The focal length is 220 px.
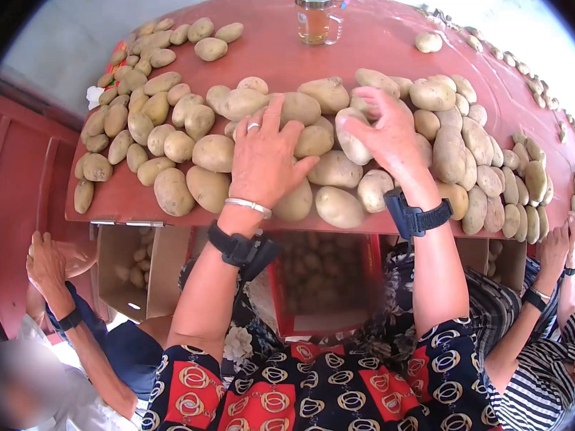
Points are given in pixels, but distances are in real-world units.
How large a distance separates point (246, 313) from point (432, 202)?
315mm

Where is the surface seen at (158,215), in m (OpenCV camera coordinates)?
(-0.238, -0.003, 0.360)

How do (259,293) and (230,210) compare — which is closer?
(230,210)

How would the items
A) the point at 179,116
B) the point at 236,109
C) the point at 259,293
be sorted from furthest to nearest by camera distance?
the point at 259,293 > the point at 179,116 > the point at 236,109

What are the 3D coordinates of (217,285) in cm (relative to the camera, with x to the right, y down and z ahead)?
(-8.2, 8.1, 23.9)

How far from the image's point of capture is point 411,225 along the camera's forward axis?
23.0cm

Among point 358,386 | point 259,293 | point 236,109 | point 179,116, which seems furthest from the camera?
point 259,293

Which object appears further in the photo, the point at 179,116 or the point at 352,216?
the point at 179,116

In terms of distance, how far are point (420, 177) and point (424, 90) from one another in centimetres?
21.4

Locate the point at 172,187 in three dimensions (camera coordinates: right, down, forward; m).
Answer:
(-0.179, -0.045, 0.310)

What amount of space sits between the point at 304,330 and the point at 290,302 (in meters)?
0.14

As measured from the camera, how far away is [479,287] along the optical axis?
353 millimetres

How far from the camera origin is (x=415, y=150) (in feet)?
0.67

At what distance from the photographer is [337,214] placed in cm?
30.4

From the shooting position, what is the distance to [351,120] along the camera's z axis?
241 millimetres

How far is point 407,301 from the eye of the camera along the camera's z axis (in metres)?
0.28

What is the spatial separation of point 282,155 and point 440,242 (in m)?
0.20

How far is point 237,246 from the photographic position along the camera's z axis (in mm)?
240

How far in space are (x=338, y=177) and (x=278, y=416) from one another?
318 mm

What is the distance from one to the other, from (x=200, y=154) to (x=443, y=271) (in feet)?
1.14

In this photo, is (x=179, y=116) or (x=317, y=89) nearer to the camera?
(x=317, y=89)

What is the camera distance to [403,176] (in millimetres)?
211

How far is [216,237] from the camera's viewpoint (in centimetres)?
24.5
